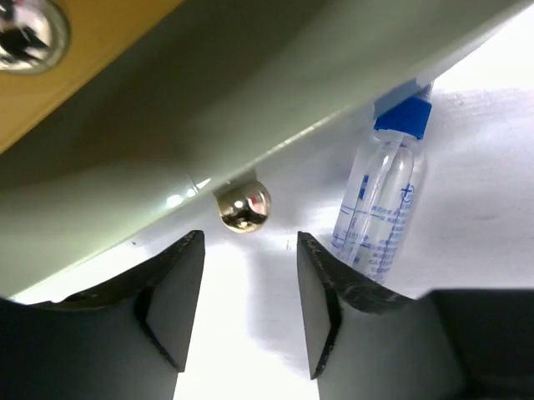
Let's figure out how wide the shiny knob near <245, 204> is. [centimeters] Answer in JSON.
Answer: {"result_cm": 2.2}
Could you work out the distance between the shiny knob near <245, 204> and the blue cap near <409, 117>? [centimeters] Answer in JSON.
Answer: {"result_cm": 8.0}
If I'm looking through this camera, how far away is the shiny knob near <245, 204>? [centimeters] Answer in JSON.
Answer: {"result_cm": 13.2}
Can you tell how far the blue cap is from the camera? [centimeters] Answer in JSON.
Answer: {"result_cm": 14.0}
